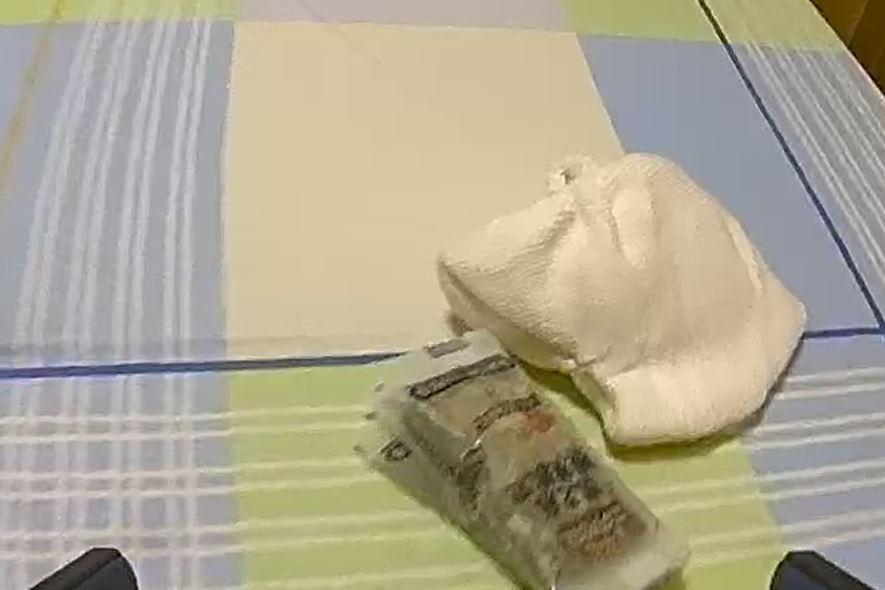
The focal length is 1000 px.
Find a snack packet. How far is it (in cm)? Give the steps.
Position in the image: (463, 430)
Edge pixels: (469, 534), (574, 429)
Size in the image = √((574 - 469)² + (534 - 429)²) = 148 px
Physical size ≈ 3.8 cm
Distance from the camera = focal length × physical size / size in the image = 1000 × 3.8 / 148 = 25.7 cm
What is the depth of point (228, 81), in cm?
36.2
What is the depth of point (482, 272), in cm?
26.9
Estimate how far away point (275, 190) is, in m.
0.33
